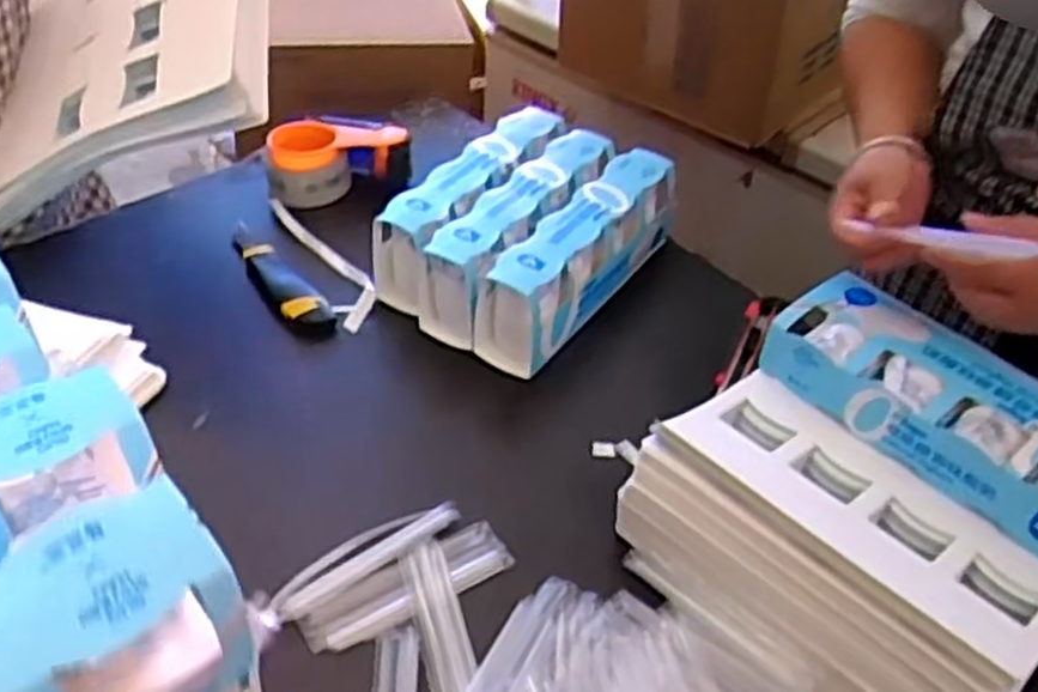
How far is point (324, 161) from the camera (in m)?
1.03
